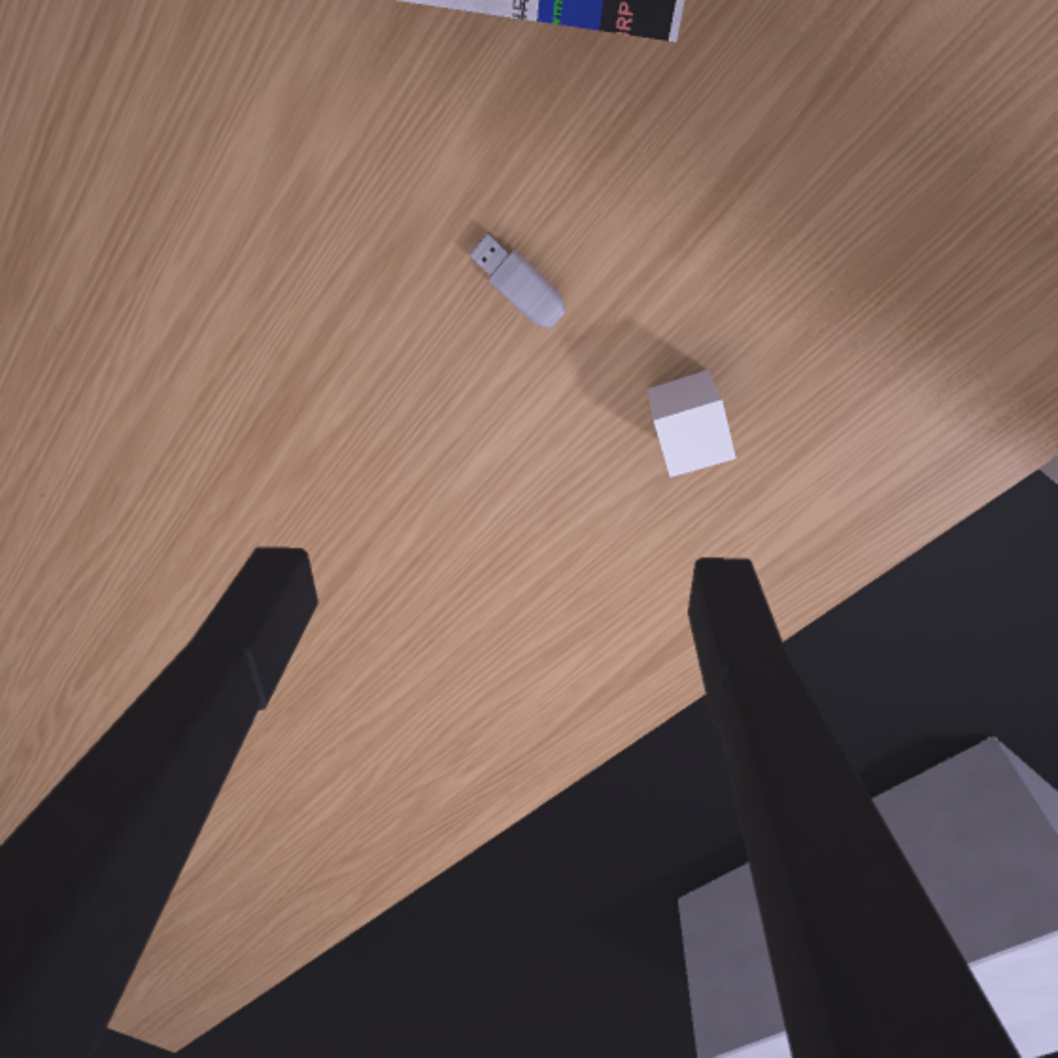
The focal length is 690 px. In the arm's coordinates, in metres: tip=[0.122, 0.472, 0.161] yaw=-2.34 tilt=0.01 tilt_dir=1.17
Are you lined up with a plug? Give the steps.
Plug: pixel (518, 282)
Going straight down, the gripper lands at: (548, 285)
Gap right in the image ≈ -0.012 m
Gap up in the image ≈ 0.001 m
Image right, in the arm's axes = (cos(yaw), sin(yaw)) = (cos(-2.34), sin(-2.34)) = (-0.696, -0.718)
Image up, in the arm's axes = (-sin(yaw), cos(yaw)) = (0.718, -0.696)
Move = gap right × image right + gap up × image up = -0.012 × (-0.696, -0.718) + 0.001 × (0.718, -0.696) = (0.009, 0.008) m
New position = tip + move = (0.122, 0.472) + (0.009, 0.008) = (0.131, 0.480) m
Distance to move = √(0.009² + 0.008²) = 0.012 m
Lined up (within 0.02 m)? 0.012 < 0.02, so yes
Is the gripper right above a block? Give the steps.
Block: pixel (690, 424)
Going straight down, the gripper lands at: (548, 285)
Gap right in the image ≈ 0.061 m
Gap up in the image ≈ -0.049 m
Image right, in the arm's axes = (cos(yaw), sin(yaw)) = (cos(-2.34), sin(-2.34)) = (-0.696, -0.718)
Image up, in the arm's axes = (-sin(yaw), cos(yaw)) = (0.718, -0.696)
Move = gap right × image right + gap up × image up = 0.061 × (-0.696, -0.718) + (-0.049) × (0.718, -0.696) = (-0.078, -0.010) m
New position = tip + move = (0.122, 0.472) + (-0.078, -0.010) = (0.044, 0.462) m
Distance to move = √((-0.078)² + (-0.010)²) = 0.079 m
Lined up (within 0.02 m)? 0.079 ≥ 0.02, so no
